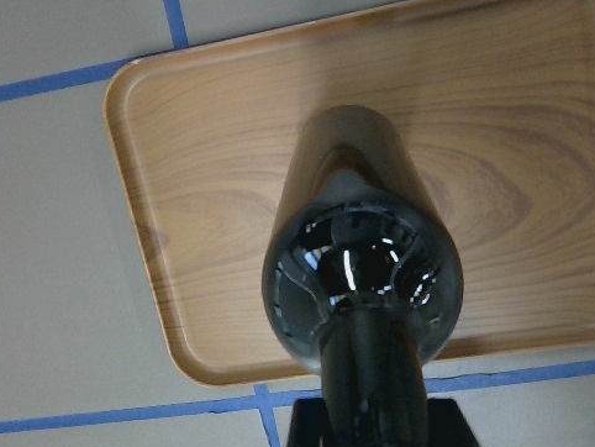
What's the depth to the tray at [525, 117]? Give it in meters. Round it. Its depth is about 0.33 meters.
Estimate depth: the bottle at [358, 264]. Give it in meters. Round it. The camera is 0.18 meters from the bottle at [358, 264].
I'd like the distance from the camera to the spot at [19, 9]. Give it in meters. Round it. The camera is 0.37 meters from the spot at [19, 9].
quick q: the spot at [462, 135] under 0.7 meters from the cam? yep
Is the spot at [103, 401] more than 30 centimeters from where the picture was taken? yep
